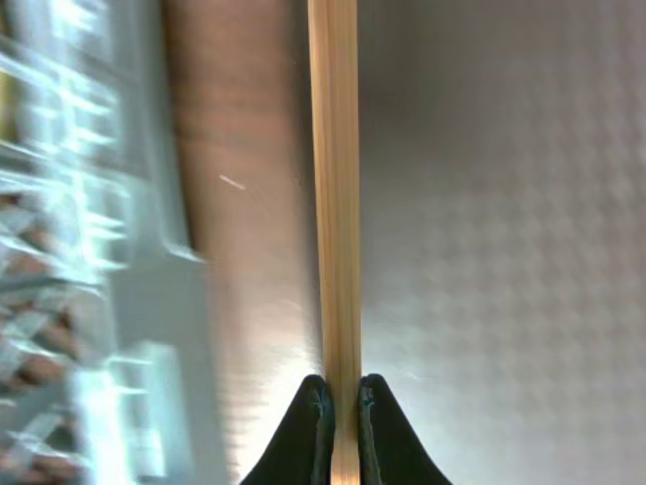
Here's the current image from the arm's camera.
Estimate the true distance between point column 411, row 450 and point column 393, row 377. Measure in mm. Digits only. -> 181
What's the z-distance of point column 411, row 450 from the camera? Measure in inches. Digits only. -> 2.5
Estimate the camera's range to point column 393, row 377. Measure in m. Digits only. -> 0.238
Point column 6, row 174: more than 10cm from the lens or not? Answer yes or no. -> yes
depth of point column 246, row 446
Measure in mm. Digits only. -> 241
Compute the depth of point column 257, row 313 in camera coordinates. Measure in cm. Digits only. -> 24.0
